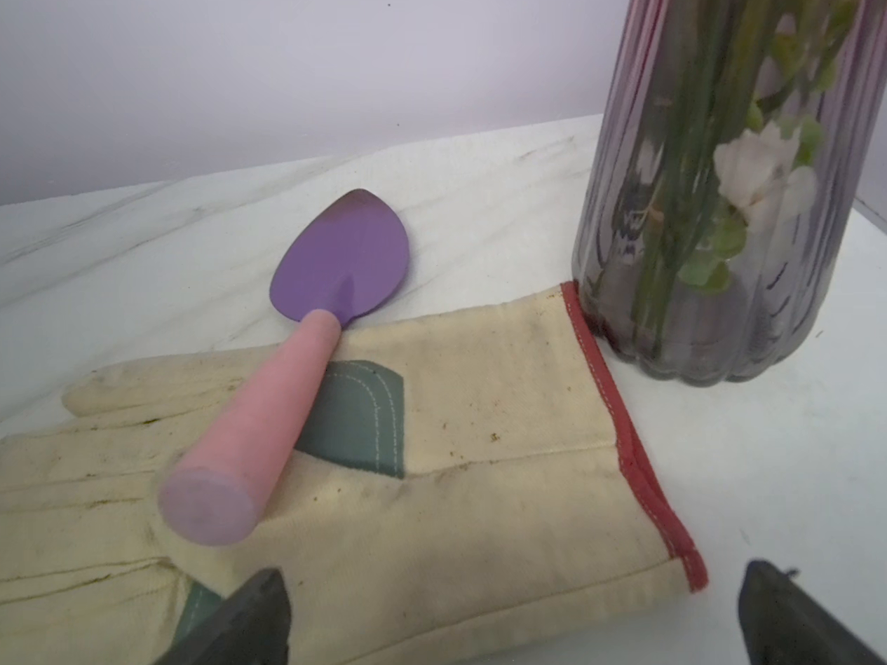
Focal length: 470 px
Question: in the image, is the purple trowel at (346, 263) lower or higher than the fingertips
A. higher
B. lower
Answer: A

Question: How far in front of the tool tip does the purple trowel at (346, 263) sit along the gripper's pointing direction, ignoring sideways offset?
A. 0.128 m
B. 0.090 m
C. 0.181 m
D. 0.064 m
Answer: C

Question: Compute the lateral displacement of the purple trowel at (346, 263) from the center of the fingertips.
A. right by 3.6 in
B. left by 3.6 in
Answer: B

